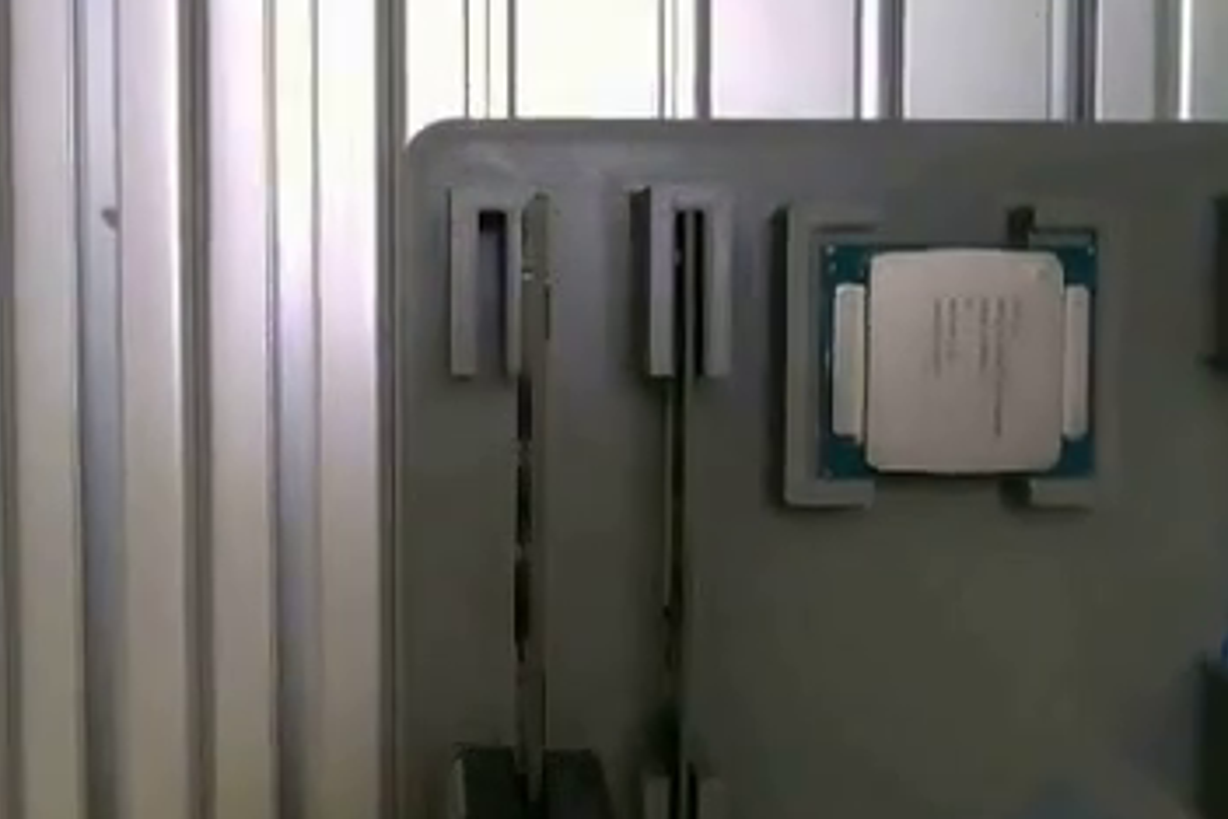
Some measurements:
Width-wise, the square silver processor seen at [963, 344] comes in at 49 millimeters.
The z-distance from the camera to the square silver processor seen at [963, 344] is 259 millimeters.
